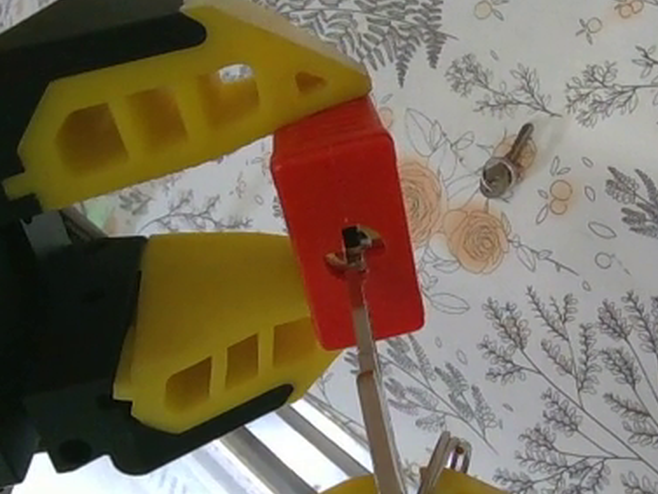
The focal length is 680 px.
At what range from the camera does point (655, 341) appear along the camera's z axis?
234 millimetres

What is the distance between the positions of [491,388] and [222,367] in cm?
17.0

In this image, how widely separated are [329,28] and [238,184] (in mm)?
102

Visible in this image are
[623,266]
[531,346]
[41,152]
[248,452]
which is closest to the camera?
[41,152]

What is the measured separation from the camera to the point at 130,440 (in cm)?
13.5

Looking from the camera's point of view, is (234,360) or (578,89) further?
(578,89)

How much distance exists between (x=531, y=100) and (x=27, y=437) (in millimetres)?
217

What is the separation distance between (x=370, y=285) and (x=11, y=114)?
0.063 metres

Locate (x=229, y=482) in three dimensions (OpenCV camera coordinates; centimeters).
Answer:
(-5.6, 13.4, 39.2)

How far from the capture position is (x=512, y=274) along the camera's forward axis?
274mm

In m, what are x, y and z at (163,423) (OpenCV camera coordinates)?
(-0.032, 0.035, 0.137)

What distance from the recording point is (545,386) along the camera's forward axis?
0.861 ft

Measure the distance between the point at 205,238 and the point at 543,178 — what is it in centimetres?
15.1

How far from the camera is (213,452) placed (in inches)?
15.82

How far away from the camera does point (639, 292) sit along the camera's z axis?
238mm

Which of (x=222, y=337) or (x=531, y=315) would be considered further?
(x=531, y=315)

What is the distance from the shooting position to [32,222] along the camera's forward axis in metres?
0.157

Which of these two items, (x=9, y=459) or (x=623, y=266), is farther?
(x=623, y=266)

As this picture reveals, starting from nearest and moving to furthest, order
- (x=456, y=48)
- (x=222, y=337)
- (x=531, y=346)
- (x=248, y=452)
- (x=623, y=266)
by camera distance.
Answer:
(x=222, y=337) → (x=623, y=266) → (x=531, y=346) → (x=456, y=48) → (x=248, y=452)

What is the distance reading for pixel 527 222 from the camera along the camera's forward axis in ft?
0.886

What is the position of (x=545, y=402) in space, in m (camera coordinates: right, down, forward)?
(0.085, 0.061, 0.262)

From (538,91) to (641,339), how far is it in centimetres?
10.5

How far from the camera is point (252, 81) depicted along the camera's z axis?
0.125m
